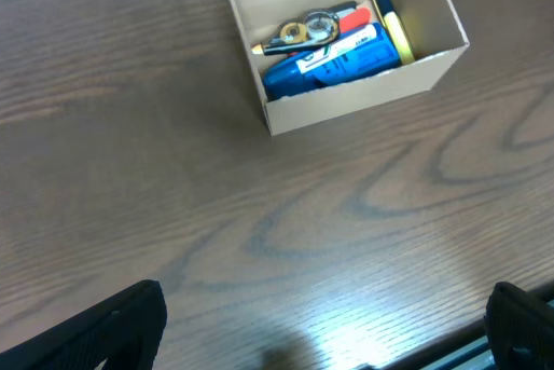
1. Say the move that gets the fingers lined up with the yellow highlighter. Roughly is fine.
right 7 cm, up 6 cm
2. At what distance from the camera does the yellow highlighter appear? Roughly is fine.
39 cm
